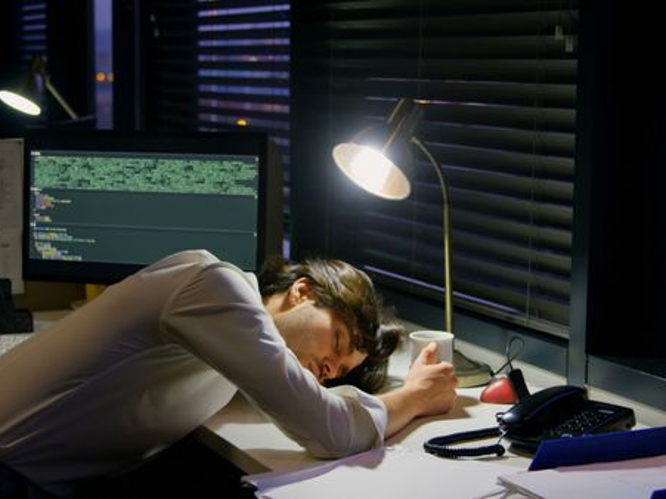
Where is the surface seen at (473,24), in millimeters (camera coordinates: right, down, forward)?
(318, -511, 2753)

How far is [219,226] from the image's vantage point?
9.45ft

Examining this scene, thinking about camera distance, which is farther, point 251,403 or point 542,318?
point 542,318

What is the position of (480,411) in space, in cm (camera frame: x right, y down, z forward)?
(28, 31, 229)

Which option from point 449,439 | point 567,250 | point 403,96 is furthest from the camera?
point 403,96

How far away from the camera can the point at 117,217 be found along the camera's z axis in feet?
9.63

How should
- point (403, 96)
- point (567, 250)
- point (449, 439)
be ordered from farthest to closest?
point (403, 96)
point (567, 250)
point (449, 439)

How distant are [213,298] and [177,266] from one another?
0.41 ft

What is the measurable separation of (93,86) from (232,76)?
4.46 feet

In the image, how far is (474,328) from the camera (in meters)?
2.74

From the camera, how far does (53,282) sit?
3.13m

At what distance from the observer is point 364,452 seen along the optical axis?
2.01 m

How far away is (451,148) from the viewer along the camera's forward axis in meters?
2.87

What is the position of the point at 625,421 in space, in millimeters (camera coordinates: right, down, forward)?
(508, 299, 2110)

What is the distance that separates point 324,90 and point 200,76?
0.97 meters

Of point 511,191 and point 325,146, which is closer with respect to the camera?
point 511,191

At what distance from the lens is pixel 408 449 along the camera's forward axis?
2040mm

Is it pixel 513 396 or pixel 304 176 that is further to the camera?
pixel 304 176

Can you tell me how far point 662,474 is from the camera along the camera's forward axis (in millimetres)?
1820

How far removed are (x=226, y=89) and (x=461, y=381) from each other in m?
1.87

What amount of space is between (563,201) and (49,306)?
4.62 feet

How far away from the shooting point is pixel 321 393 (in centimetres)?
199

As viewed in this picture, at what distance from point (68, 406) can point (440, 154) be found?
1.22 metres
